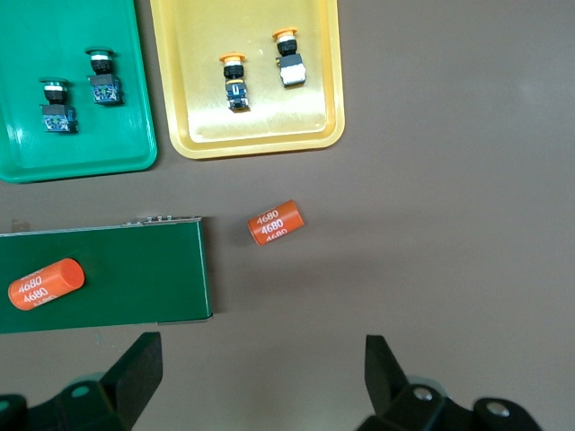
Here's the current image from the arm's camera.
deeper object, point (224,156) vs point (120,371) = point (224,156)
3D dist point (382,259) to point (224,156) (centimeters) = 31.3
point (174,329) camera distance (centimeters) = 60.1
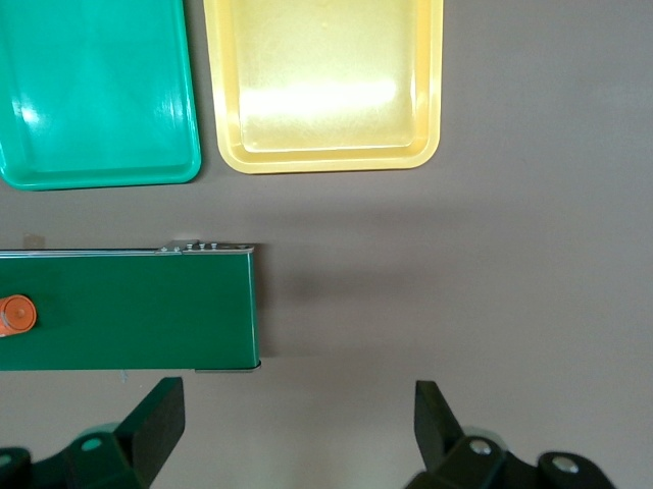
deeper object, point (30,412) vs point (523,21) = point (30,412)
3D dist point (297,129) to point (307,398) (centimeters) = 38.4
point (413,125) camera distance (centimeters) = 49.0
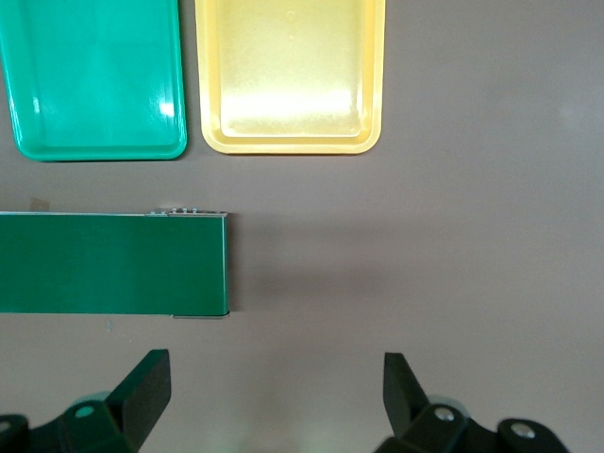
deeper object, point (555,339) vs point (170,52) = point (555,339)
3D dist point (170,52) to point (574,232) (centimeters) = 70.6
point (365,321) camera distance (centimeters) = 62.9
